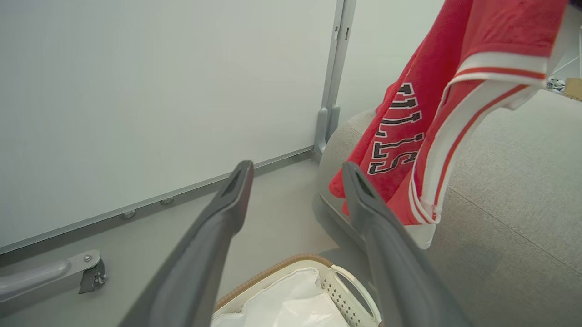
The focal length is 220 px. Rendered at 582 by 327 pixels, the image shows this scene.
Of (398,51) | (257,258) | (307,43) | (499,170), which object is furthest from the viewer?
(398,51)

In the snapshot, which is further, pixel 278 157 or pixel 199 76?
pixel 278 157

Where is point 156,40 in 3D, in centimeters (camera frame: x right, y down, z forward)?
(-27.3, -23.3, 43.7)

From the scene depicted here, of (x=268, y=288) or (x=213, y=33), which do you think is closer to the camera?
(x=268, y=288)

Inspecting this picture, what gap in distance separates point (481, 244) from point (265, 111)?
22.84 inches

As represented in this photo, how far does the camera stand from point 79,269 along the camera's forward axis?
44.2cm

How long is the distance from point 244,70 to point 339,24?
1.128 ft

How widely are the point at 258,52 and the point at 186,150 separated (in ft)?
1.072

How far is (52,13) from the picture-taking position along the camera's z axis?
330 millimetres

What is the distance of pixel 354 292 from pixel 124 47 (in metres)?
0.699

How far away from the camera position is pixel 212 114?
23.19 inches

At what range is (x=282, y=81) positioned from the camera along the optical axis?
664 mm

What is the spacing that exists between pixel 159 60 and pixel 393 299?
0.558 metres

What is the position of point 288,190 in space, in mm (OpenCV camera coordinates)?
(-12, 123, 784)

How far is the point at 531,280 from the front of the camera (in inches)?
10.83

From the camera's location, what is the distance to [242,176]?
0.300 ft

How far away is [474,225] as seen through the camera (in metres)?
0.325

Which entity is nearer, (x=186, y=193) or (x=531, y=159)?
(x=531, y=159)

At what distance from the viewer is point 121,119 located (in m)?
0.472

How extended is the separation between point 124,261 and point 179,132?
35.4cm

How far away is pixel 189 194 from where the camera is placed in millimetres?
733

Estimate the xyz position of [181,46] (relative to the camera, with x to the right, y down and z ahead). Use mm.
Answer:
(-237, -236, 467)

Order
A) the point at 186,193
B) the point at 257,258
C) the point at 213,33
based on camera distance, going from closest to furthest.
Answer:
the point at 213,33 → the point at 257,258 → the point at 186,193
